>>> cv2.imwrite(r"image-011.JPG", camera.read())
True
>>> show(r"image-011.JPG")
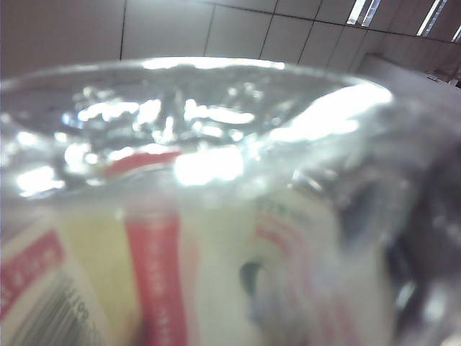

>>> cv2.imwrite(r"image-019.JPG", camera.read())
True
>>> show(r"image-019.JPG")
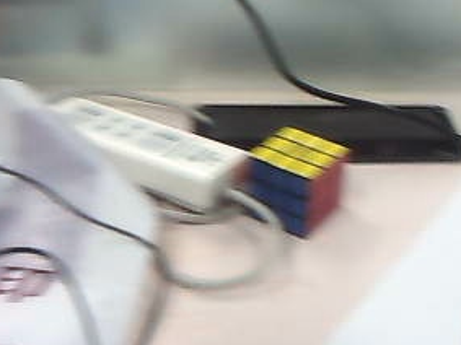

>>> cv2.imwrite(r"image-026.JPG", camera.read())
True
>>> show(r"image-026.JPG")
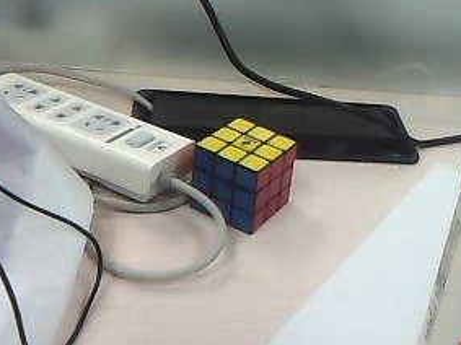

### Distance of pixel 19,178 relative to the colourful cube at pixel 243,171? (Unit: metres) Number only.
0.15

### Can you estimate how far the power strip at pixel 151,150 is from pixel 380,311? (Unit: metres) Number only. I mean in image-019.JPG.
0.22

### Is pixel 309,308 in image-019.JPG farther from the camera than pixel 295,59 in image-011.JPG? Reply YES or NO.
NO

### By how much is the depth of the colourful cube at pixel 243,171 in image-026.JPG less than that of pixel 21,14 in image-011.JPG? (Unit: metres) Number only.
0.53

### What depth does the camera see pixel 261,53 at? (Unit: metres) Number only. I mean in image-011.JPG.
2.14

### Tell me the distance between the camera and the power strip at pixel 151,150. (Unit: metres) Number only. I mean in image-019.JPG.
0.60

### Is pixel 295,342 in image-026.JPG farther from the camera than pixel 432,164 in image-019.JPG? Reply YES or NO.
NO

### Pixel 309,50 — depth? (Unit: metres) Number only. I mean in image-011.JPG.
2.61

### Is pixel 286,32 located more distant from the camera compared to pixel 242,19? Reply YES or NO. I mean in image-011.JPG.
YES

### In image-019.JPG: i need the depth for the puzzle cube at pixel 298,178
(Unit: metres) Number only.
0.55

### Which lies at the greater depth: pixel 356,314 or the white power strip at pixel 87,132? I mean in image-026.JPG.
white power strip at pixel 87,132

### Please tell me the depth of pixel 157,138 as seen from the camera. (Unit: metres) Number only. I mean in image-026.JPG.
0.58

